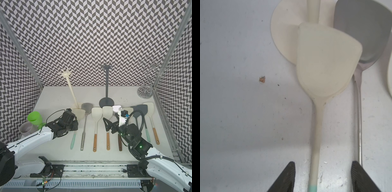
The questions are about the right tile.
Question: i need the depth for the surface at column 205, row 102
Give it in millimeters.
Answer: 199 millimeters, roughly.

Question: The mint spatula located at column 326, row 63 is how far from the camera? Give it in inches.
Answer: Somewhere near 6.5 inches.

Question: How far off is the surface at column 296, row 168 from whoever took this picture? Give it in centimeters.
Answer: That's 16.6 centimeters.

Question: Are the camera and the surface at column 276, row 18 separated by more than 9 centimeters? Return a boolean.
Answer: true

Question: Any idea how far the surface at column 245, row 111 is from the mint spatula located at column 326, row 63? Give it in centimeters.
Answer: Roughly 14.8 centimeters.

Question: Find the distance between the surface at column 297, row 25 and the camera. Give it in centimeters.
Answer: 21.0 centimeters from the camera.

